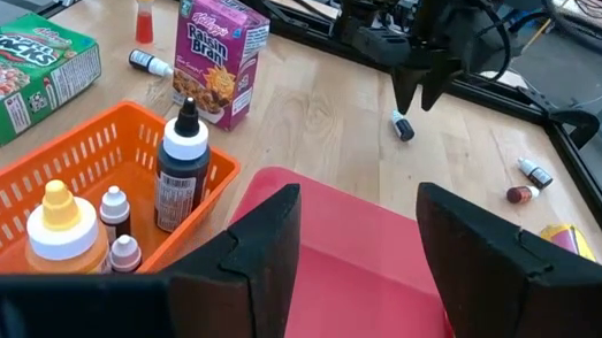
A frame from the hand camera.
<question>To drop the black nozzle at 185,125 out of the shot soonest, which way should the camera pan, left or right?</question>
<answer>right</answer>
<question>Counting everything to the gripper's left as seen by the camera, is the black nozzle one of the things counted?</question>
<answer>yes</answer>
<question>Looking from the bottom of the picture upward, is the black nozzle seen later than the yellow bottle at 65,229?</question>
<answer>yes</answer>
